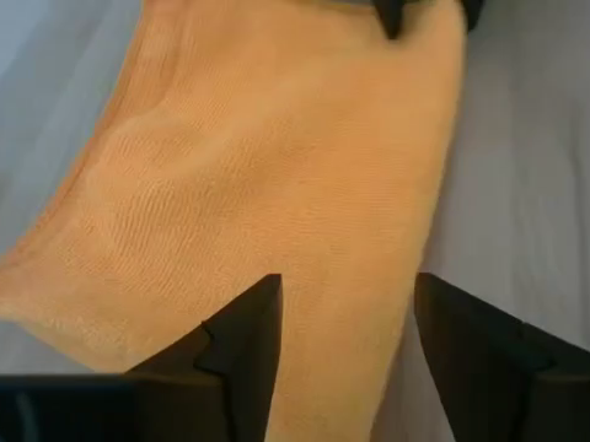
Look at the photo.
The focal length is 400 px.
What's the depth to the spot at pixel (432, 335) in cm? Round it. Tell me briefly. Around 9 cm.
What's the depth to the spot at pixel (398, 279) in cm? Round it. Tell me briefly. Around 15 cm.
What's the depth to the spot at pixel (181, 345) in cm? Round it. Tell me briefly. Around 7 cm.
What's the depth to the spot at pixel (384, 238) in cm? Round it. Tell me briefly. Around 16 cm.
